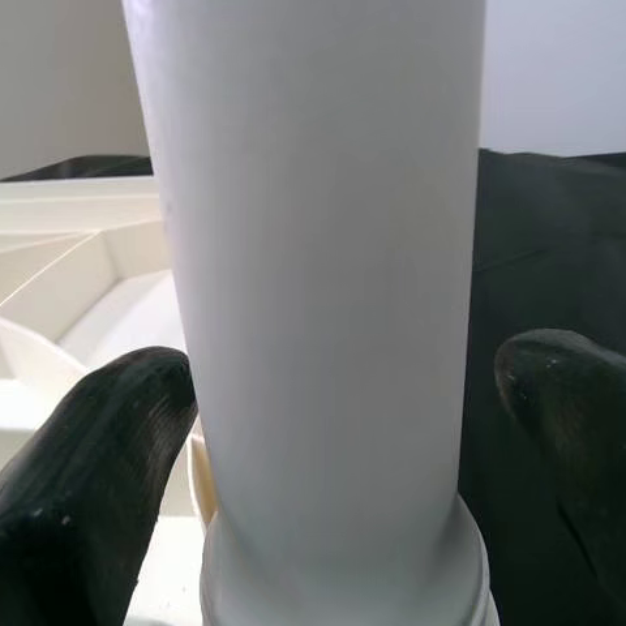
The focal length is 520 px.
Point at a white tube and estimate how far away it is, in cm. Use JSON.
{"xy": [312, 124], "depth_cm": 5.4}
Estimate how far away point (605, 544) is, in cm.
7.0
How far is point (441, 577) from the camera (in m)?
0.079
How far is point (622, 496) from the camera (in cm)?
6.7
